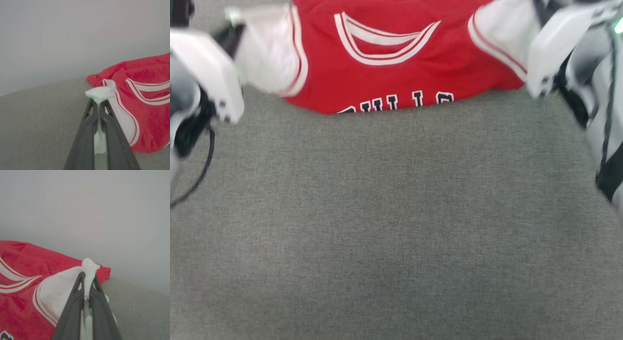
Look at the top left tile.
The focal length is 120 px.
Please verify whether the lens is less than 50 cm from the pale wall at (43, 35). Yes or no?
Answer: yes
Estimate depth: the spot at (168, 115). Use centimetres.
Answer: 21.5 cm
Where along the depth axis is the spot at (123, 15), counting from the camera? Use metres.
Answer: 0.291 m
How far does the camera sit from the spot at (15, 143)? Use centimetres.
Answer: 24.6 cm
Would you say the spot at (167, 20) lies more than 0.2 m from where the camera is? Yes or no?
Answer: yes
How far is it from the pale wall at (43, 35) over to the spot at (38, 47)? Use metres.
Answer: 0.041 m
